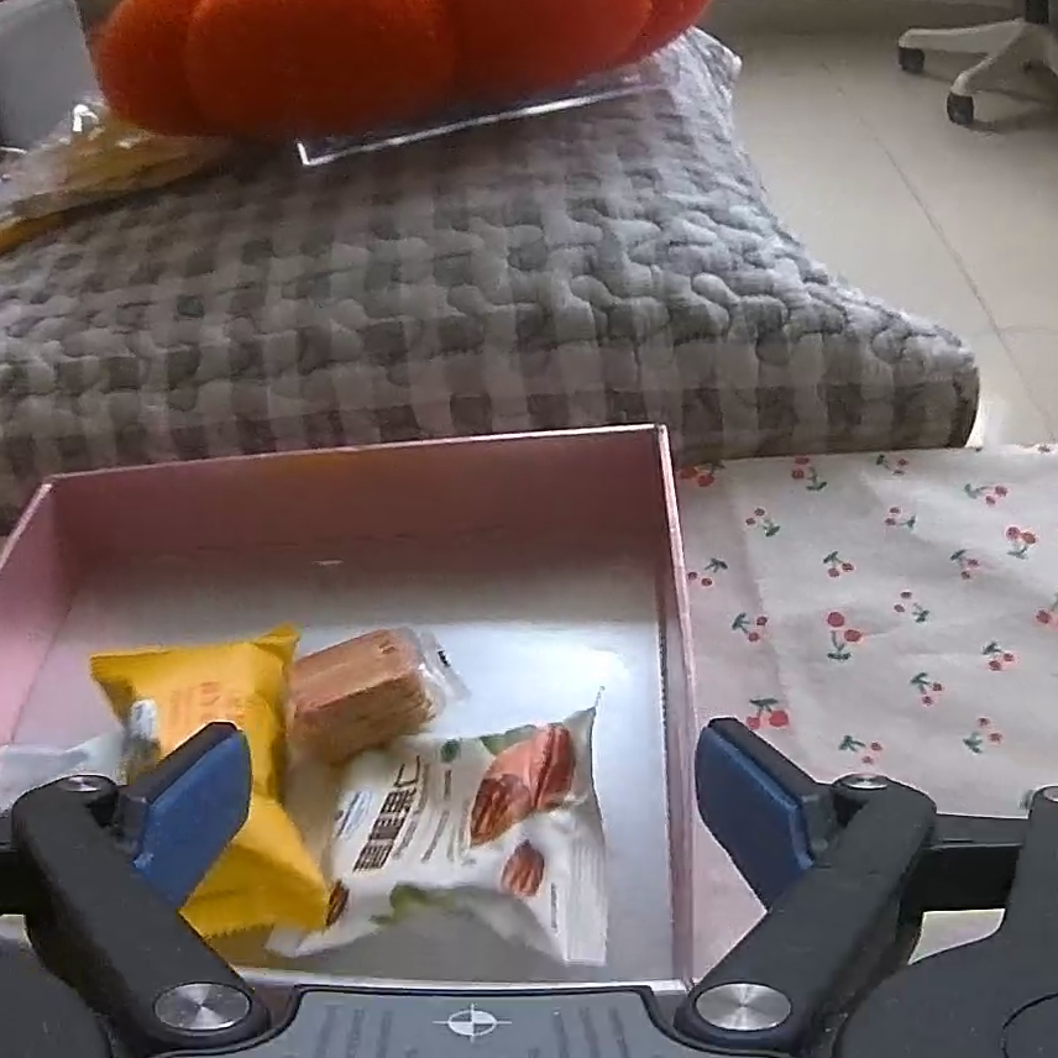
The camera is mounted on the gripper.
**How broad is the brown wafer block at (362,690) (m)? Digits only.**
0.037

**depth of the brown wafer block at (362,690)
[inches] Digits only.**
10.6

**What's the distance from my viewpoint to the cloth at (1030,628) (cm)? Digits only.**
27.3

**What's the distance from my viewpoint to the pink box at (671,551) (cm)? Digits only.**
27.5

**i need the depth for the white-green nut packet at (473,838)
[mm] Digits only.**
222

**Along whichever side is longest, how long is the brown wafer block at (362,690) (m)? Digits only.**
0.054

